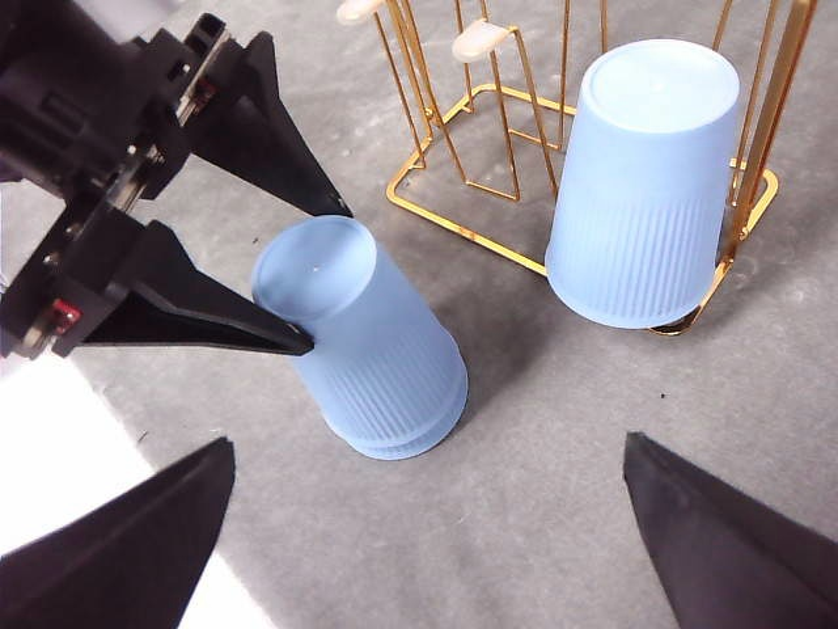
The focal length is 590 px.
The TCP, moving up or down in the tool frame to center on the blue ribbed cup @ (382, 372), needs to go 4.7 cm down.
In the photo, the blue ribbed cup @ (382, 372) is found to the left of the gripper.
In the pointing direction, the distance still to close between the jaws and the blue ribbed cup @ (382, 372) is 13.0 cm.
